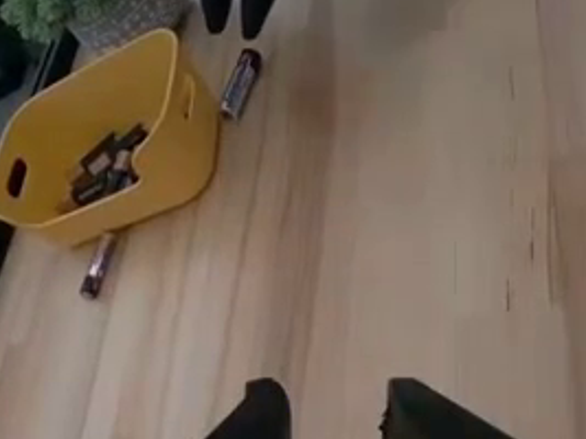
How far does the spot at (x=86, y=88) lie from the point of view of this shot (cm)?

47.9 cm

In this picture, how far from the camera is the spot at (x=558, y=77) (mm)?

340 mm

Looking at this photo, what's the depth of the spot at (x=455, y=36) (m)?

0.391 m

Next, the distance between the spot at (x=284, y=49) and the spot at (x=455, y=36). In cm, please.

12.1 cm

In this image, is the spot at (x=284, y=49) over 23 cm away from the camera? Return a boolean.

true

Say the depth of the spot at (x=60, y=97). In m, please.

0.485 m

